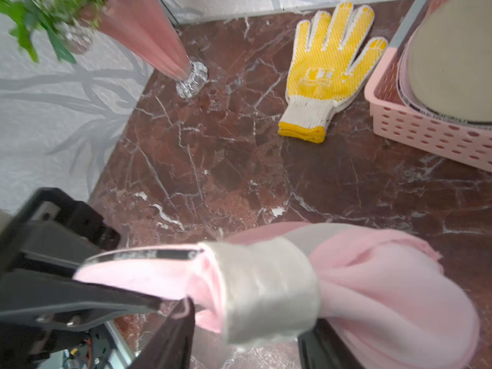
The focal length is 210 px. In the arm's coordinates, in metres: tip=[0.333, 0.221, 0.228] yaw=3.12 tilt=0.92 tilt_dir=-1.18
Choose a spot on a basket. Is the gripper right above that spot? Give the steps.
Basket: pixel (491, 149)
Where the gripper would land: (321, 284)
Error right in the image ~ 0.173 m
Error up in the image ~ 0.118 m
Image right, in the arm's axes = (cos(yaw), sin(yaw)) = (cos(3.12), sin(3.12)) = (-1.000, 0.022)
Image up, in the arm's axes = (-sin(yaw), cos(yaw)) = (-0.022, -1.000)
Move = error right * image right + error up * image up = 0.173 * (-1.000, 0.022) + 0.118 * (-0.022, -1.000) = (-0.176, -0.114) m
New position = tip + move = (0.333, 0.221) + (-0.176, -0.114) = (0.157, 0.107) m
Length of the move = sqrt((-0.176)**2 + (-0.114)**2) = 0.210 m
Lined up (within 0.02 m)? 0.210 >= 0.02, so no
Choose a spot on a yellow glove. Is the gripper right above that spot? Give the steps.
Yellow glove: pixel (328, 75)
Where the gripper would land: (321, 284)
Error right in the image ~ 0.046 m
Error up in the image ~ 0.295 m
Image right, in the arm's axes = (cos(yaw), sin(yaw)) = (cos(3.12), sin(3.12)) = (-1.000, 0.022)
Image up, in the arm's axes = (-sin(yaw), cos(yaw)) = (-0.022, -1.000)
Move = error right * image right + error up * image up = 0.046 * (-1.000, 0.022) + 0.295 * (-0.022, -1.000) = (-0.052, -0.294) m
New position = tip + move = (0.333, 0.221) + (-0.052, -0.294) = (0.281, -0.073) m
Length of the move = sqrt((-0.052)**2 + (-0.294)**2) = 0.299 m
Lined up (within 0.02 m)? 0.299 >= 0.02, so no
